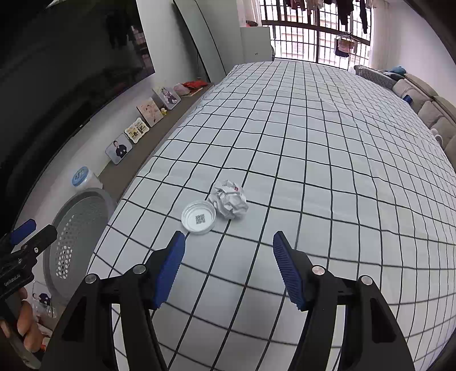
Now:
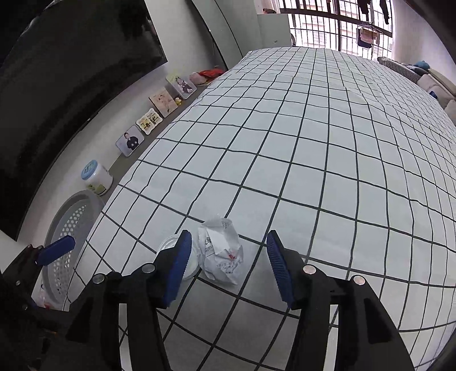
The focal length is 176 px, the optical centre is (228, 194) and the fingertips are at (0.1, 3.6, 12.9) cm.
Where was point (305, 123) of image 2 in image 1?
[289, 128]
